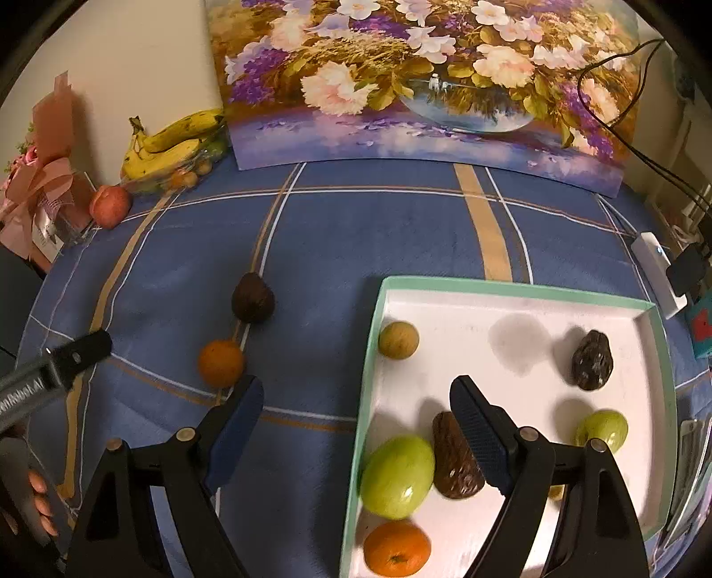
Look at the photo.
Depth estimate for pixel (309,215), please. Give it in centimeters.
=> Around 25.8 centimeters.
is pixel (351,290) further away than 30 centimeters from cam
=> no
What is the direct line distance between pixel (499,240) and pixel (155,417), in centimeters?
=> The distance is about 34.2 centimeters.
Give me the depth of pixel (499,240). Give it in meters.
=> It's roughly 0.220 meters from the lens.
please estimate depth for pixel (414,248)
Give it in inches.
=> Somewhere near 8.8 inches.
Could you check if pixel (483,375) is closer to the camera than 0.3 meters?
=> yes
